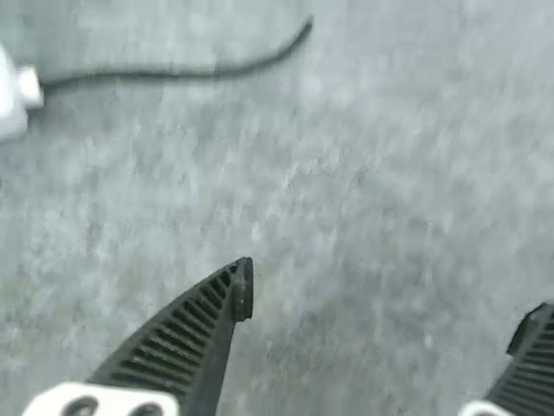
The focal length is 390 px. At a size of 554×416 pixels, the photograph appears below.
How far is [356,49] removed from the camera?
0.199m

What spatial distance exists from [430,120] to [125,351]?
174 millimetres

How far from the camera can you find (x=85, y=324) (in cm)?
13.9

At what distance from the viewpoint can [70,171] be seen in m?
0.151

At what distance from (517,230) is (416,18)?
12.5 cm

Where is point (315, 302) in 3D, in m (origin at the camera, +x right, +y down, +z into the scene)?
(0.012, 0.039, 0.161)

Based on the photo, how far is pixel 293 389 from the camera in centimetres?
15.0

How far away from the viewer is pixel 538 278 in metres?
0.190

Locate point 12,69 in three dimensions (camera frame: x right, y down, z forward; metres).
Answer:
(-0.099, -0.050, 0.141)

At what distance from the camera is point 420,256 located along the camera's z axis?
17.8 cm

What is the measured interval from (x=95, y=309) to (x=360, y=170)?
124 mm

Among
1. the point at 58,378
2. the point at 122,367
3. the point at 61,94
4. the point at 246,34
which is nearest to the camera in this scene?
the point at 122,367

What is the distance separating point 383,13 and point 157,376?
20.4 cm

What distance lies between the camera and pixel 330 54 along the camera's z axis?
19.5cm

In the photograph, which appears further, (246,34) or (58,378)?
(246,34)

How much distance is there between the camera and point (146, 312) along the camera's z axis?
5.69 inches

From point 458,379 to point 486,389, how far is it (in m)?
0.014

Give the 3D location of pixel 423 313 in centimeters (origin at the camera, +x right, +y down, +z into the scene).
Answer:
(6.0, 4.6, 17.1)

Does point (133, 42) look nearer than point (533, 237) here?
Yes

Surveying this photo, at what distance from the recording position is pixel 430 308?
0.565ft

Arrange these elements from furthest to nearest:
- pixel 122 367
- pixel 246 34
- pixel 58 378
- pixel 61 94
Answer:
pixel 246 34
pixel 61 94
pixel 58 378
pixel 122 367

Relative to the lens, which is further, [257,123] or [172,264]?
[257,123]

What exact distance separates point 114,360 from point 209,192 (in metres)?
0.085
